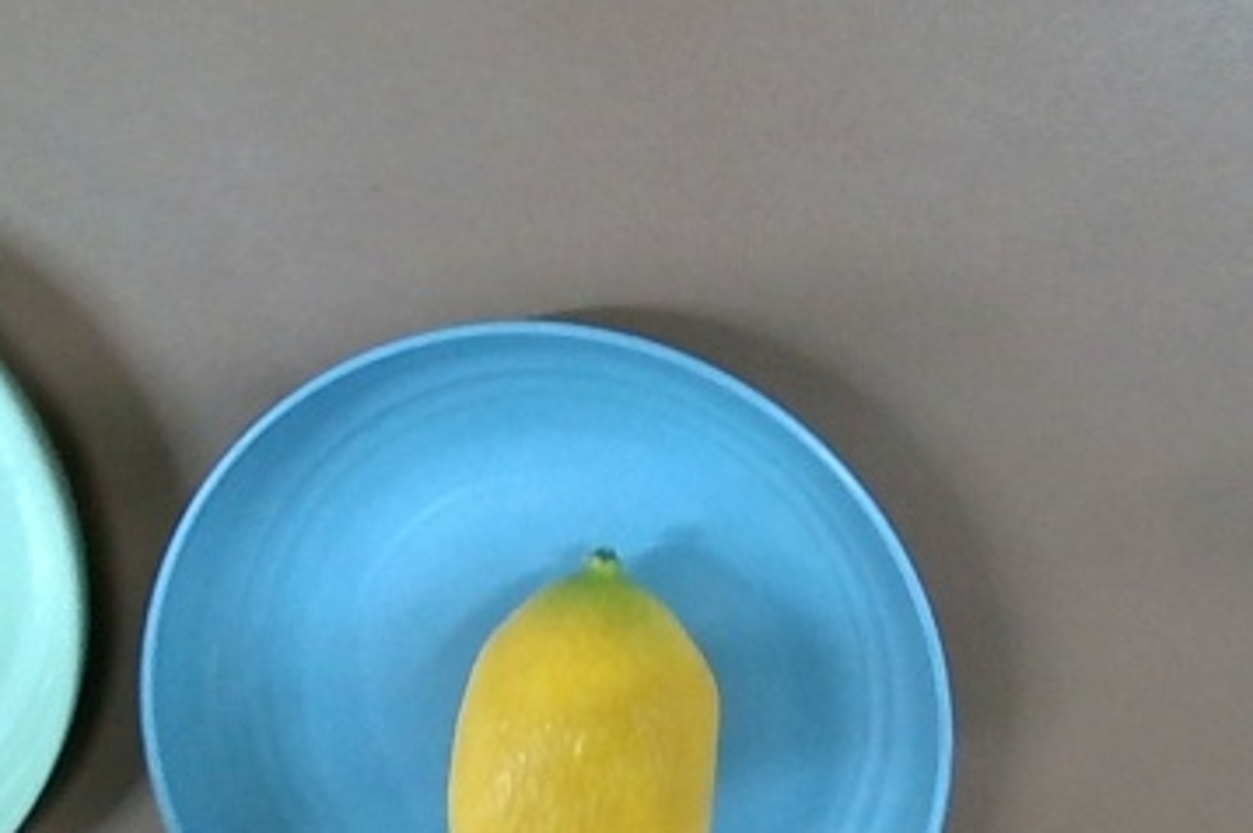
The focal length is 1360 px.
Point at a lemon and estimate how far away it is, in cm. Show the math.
Location: (586, 757)
Edges: (452, 741), (717, 770)
Size in the image = √((717 - 452)² + (770 - 741)²) = 267 px
Actual size ≈ 5.8 cm
Distance = focal length × actual size / size in the image = 1360 × 5.8 / 267 = 29.5 cm
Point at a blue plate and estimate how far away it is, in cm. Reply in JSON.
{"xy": [316, 666], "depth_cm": 33.9}
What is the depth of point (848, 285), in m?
0.327
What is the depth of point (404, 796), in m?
0.344
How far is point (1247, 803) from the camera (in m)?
0.339
